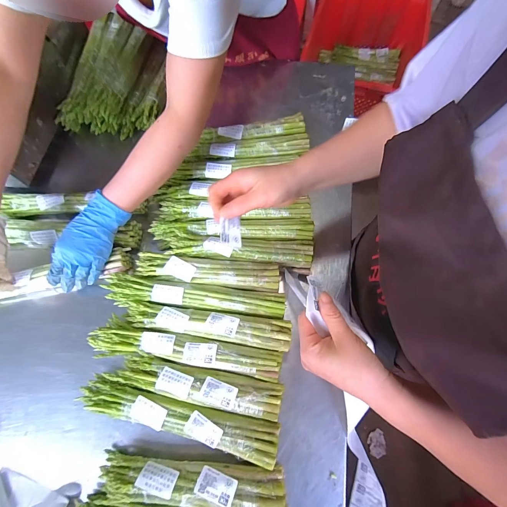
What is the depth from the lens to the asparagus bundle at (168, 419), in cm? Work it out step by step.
Edges: (83, 387), (276, 450)
Real span across the view ≈ 29.9 cm
Span in the image = sqrt((276 - 83)^2 + (450 - 387)^2) = 203 px
Focal length ≈ 270 px
Depth = focal length * real span / span in the image = 270 * 29.9 / 203 = 39.8 cm
